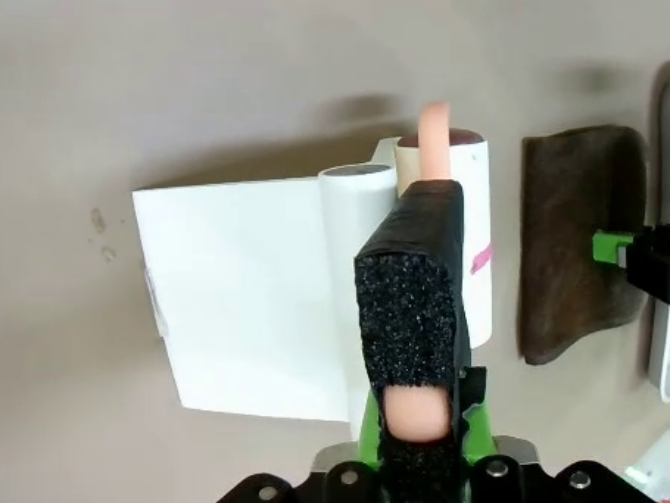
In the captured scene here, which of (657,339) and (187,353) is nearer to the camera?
(187,353)

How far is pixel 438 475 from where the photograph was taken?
0.350 feet

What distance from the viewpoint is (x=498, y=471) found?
9.7cm

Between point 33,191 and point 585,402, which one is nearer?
point 33,191

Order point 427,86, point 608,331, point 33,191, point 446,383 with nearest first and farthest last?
point 446,383 < point 33,191 < point 427,86 < point 608,331

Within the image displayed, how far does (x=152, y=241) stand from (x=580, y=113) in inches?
11.87

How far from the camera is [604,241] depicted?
1.181ft

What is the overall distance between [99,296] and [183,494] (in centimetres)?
11.5

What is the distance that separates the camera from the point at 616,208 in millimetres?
376

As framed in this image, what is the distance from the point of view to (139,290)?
0.222 m

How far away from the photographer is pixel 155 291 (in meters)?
0.223

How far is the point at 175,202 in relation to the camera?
20.6cm

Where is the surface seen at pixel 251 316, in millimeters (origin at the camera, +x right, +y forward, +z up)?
(-33, 210, -26)

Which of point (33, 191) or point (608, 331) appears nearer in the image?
point (33, 191)

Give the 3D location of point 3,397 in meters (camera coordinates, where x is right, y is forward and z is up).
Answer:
(-0.146, 0.197, -0.064)

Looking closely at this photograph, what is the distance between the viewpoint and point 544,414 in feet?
1.318

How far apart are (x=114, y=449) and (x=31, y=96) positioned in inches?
6.34

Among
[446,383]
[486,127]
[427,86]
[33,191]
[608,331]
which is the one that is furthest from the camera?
[608,331]

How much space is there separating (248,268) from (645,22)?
1.319 feet

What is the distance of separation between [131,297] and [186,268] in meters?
0.032

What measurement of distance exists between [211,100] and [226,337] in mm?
101

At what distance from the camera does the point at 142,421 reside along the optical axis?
0.766 feet

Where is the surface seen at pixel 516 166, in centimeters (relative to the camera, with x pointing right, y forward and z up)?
(11.5, 32.3, 5.4)
